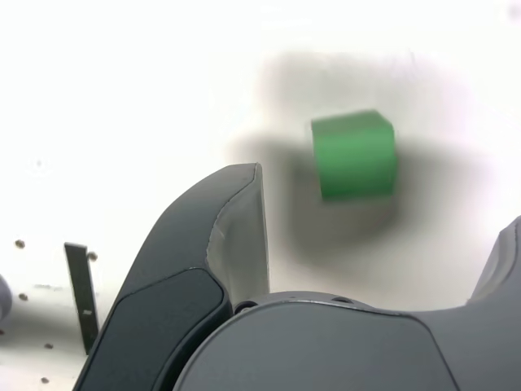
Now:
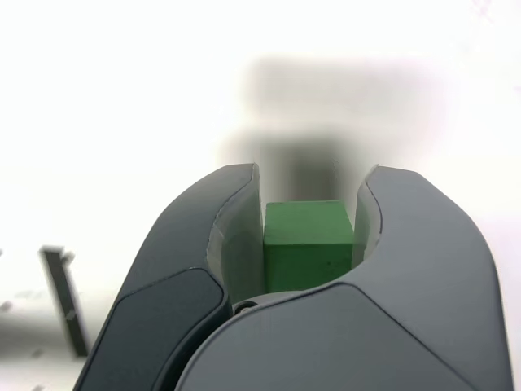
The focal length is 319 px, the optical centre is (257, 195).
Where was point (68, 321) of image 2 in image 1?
[81, 317]
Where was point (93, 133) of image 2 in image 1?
[133, 136]
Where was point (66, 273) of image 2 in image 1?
[89, 271]
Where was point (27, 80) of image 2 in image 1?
[72, 76]
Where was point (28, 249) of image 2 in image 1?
[51, 245]
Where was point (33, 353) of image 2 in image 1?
[45, 345]
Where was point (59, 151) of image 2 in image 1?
[96, 151]
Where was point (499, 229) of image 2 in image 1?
out of view
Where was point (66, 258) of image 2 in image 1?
[89, 258]
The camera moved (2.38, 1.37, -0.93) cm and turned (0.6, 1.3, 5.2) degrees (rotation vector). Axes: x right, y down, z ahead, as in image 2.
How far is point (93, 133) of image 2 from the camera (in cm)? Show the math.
Same point in image 1: (133, 136)
Lens distortion: small
Without the rotation = (133, 136) rotated by (-0.6, -1.3, -5.2) degrees = (120, 151)
Shift in x = 120 - 93 = 27 px
Pixels from centre = 120 - 257 = -137 px
Depth = (focal length * move right - pixels from centre * move ahead) / shift = (319 * 2.38 - (-137) * (-0.93)) / 27 = (759.22 - 127.41) / 27 = 631.81 / 27 = 23.4 cm
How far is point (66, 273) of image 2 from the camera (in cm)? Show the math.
Same point in image 1: (89, 271)
Lens distortion: small
Without the rotation = (89, 271) rotated by (-0.6, -1.3, -5.2) degrees = (87, 291)
Shift in x = 87 - 66 = 21 px
Pixels from centre = 87 - 257 = -170 px
Depth = (focal length * move right - pixels from centre * move ahead) / shift = (319 * 2.38 - (-170) * (-0.93)) / 21 = (759.22 - 158.1) / 21 = 601.12 / 21 = 28.6 cm
